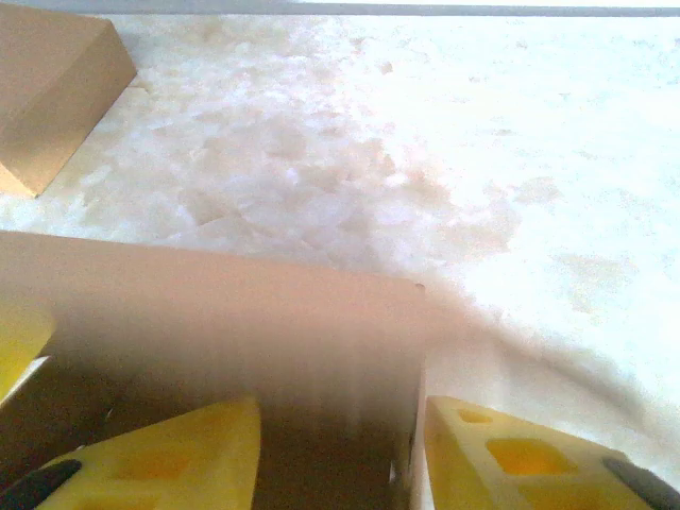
Laterally, the brown cardboard box seen at (67, 66) lies away from the gripper tips by 212 millimetres left.
Projected onto the approach axis, the distance from the fingertips to the brown cardboard box seen at (67, 66) comes to 288 millimetres.
In the gripper frame, the brown cardboard box seen at (67, 66)'s up/down displacement from the approach line is 68 millimetres up.
